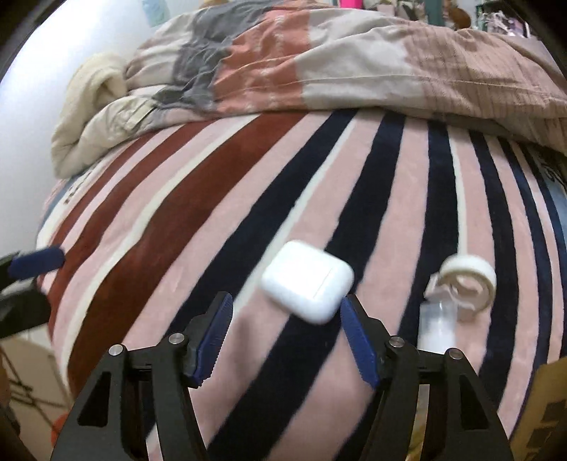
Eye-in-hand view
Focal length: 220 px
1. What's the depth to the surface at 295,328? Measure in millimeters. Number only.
123
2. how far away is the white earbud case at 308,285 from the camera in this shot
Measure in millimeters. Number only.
122
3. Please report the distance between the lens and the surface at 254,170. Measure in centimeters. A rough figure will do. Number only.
21
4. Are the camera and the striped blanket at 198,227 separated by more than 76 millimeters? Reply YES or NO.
YES
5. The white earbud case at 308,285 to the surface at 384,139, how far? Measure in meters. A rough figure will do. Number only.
0.20
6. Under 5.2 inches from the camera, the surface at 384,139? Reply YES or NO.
NO
